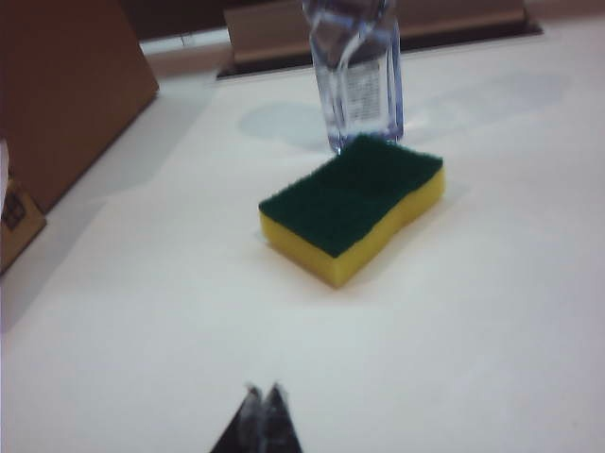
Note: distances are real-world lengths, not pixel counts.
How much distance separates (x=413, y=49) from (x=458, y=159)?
22.7 centimetres

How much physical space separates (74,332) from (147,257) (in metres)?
0.065

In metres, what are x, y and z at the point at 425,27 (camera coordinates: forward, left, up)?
(0.531, -0.145, 0.243)

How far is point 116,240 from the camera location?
321mm

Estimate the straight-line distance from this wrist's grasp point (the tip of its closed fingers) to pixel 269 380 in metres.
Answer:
0.121

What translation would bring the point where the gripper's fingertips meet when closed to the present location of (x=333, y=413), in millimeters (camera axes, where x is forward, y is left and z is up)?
(97, -20, -47)

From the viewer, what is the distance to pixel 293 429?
190mm

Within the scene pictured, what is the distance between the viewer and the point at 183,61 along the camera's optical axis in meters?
0.608

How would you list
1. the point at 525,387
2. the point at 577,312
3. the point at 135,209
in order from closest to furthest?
the point at 525,387 < the point at 577,312 < the point at 135,209

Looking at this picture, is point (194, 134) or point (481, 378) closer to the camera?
point (481, 378)

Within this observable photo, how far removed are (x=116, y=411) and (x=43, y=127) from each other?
26.4 centimetres

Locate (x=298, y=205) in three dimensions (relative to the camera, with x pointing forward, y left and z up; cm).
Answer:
(26.5, 0.6, 1.2)

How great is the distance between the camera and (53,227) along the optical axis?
1.149ft

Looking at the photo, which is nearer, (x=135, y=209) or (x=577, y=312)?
(x=577, y=312)

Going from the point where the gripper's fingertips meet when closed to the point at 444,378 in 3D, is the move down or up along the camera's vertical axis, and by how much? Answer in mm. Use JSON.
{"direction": "down", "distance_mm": 32}

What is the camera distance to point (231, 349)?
0.229 m

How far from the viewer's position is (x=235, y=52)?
0.591m

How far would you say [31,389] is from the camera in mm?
233

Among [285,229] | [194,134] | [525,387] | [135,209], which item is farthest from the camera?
[194,134]

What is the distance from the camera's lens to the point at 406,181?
0.266m

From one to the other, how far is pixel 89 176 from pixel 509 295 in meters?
0.366

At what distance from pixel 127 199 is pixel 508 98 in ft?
1.094

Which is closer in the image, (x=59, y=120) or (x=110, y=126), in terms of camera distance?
(x=59, y=120)

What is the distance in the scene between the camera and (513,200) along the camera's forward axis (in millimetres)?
273

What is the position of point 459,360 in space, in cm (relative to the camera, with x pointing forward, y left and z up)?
(20.1, -7.1, -6.3)

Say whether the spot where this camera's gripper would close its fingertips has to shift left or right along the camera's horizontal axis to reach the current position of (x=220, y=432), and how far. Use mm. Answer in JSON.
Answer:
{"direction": "left", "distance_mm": 31}

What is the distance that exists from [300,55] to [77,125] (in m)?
0.280
